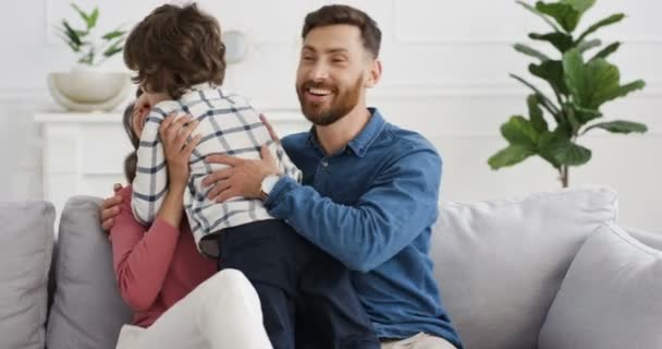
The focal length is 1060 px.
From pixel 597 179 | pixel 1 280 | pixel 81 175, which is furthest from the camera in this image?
pixel 597 179

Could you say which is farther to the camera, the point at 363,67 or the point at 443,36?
the point at 443,36

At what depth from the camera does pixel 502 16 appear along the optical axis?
16.6ft

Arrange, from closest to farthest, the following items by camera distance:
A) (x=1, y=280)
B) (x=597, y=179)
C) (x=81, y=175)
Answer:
(x=1, y=280) → (x=81, y=175) → (x=597, y=179)

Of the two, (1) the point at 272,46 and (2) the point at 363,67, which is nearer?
(2) the point at 363,67

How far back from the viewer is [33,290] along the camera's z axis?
2.26 meters

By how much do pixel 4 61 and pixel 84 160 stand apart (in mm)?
913

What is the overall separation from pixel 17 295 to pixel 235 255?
51cm

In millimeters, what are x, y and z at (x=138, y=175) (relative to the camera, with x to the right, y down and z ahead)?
(-388, 1, 2150)

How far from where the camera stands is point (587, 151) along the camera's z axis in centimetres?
449

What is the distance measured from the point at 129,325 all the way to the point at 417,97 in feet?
10.1

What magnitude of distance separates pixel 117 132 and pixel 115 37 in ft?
1.94

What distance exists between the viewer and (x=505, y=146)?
5.05 m

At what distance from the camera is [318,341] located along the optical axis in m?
2.11

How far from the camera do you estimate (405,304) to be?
2225 millimetres

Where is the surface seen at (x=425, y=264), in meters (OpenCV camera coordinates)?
(0.20, 0.19, 2.26)

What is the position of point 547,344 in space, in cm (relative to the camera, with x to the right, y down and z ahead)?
(47, 37, 232)

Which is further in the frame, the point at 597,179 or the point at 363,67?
the point at 597,179

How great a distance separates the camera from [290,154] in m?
2.44

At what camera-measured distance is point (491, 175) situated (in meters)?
5.09

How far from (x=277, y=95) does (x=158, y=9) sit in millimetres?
2785

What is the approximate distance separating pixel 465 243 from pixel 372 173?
0.31 meters

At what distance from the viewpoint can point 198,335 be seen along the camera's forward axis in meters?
1.76
